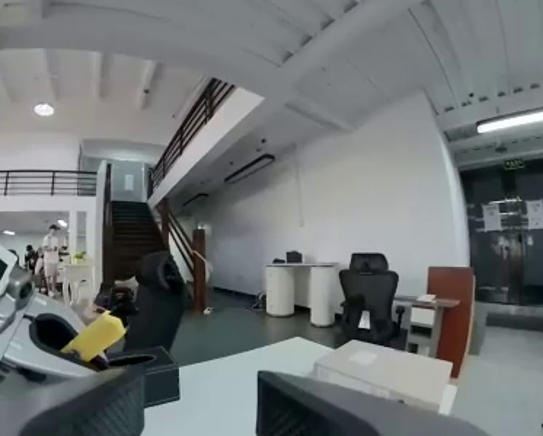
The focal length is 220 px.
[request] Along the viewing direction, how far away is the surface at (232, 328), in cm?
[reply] Estimated at 240 cm.
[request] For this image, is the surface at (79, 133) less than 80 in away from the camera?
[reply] nope
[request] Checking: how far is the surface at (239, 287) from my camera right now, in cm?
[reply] Maybe 442 cm.
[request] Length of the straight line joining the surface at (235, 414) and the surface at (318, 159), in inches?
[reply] Straight line: 128 in.
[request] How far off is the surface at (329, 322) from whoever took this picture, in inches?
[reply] 97 in.
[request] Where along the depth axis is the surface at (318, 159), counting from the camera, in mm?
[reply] That's 3262 mm.
